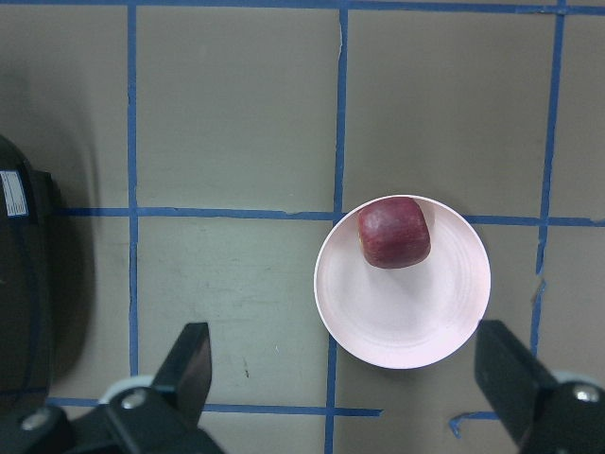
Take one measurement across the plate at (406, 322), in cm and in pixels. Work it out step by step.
Actual span ~ 19.8 cm
Edges: (314, 282), (490, 282)
Span in pixels = 490 - 314 = 176 px
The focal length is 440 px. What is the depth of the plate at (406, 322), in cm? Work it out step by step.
Distance from the camera = focal length * actual span / span in pixels = 440 * 19.8 / 176 = 49.5 cm
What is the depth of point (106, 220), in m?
0.521
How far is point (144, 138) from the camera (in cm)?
51.2
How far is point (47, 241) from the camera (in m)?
0.524
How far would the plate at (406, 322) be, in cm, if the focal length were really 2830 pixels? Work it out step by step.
Distance from the camera = focal length * actual span / span in pixels = 2830 * 19.8 / 176 = 318.4 cm
